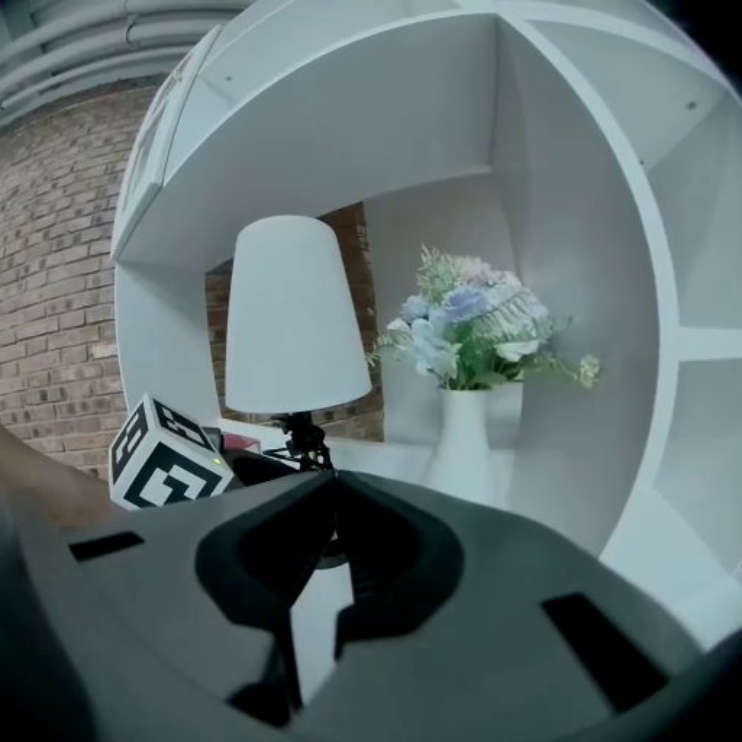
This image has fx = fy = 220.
Prompt: Please check if the lamp at pixel <294, 319>'s width goes beyond 200 mm. Return a boolean.
Response: false

